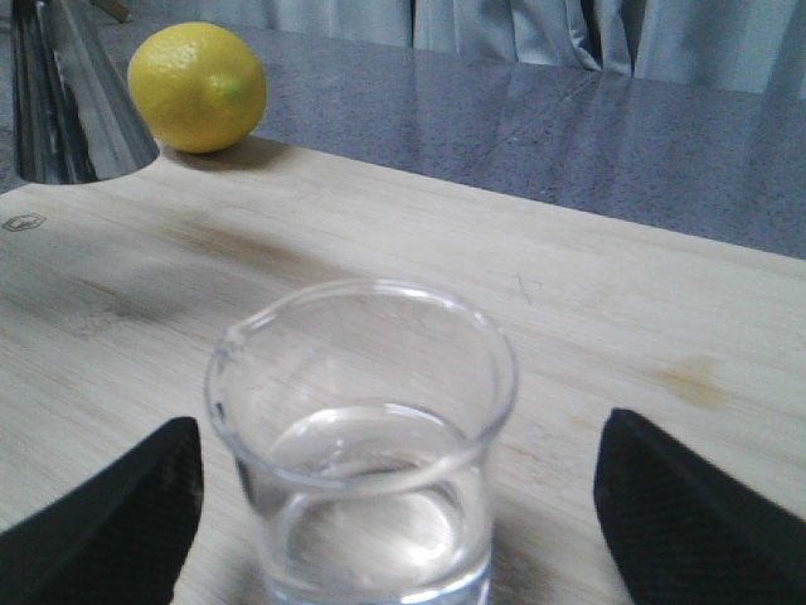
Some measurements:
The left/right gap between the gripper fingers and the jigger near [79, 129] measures 10 centimetres to the left.
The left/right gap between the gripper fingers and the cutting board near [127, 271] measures 10 centimetres to the left.
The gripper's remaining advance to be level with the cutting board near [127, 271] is 12 centimetres.
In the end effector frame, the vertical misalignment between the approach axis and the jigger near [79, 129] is 5 centimetres up.
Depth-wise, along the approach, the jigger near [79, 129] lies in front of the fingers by 9 centimetres.
